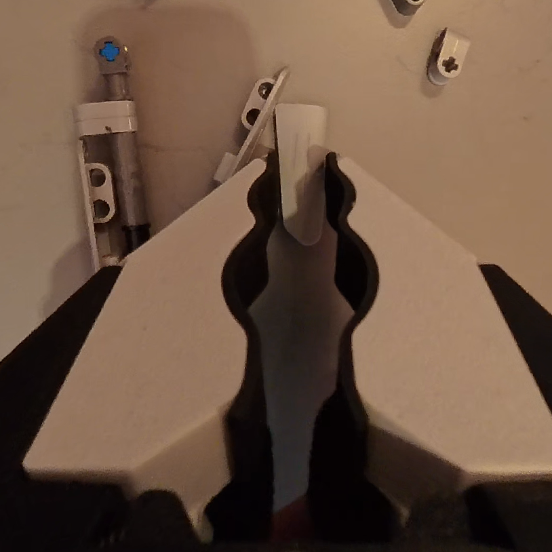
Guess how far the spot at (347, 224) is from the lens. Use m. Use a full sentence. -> In camera coordinates, the spot at (347, 224) has a depth of 0.103 m.
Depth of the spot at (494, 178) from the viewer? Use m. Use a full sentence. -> The estimated depth of the spot at (494, 178) from the camera is 0.159 m.
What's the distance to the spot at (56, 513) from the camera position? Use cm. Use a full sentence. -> Seen from the camera, the spot at (56, 513) lies at a depth of 6.4 cm.
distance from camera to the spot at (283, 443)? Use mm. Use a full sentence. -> The depth of the spot at (283, 443) is 161 mm.
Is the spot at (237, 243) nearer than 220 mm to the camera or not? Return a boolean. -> true
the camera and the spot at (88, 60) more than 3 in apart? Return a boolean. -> true
